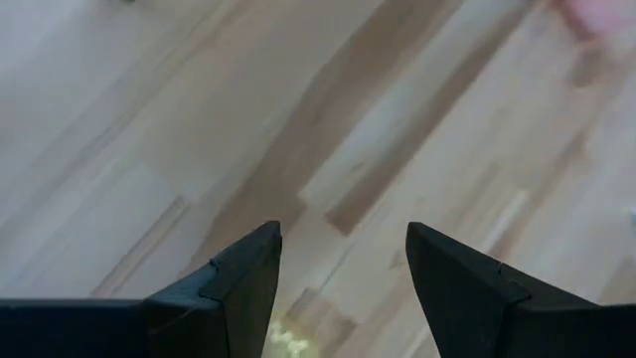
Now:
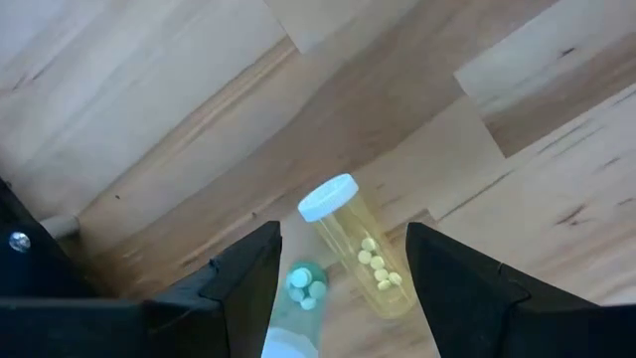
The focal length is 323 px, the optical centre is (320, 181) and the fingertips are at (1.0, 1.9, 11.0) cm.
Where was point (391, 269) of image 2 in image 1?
[299, 339]
